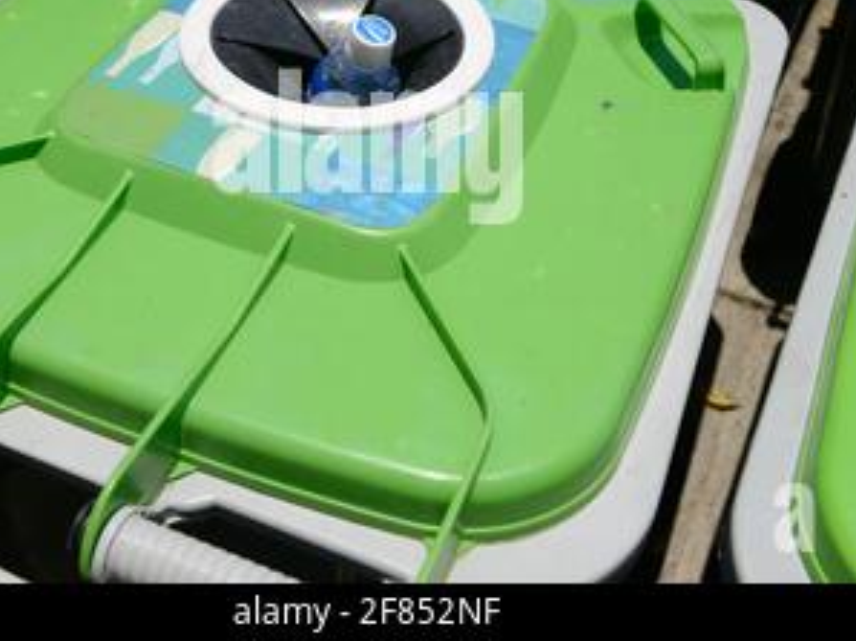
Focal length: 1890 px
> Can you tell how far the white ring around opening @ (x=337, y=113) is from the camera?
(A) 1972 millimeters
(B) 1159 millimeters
(B) 1159 millimeters
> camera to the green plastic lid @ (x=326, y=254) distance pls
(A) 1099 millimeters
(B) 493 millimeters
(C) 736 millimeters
(A) 1099 millimeters
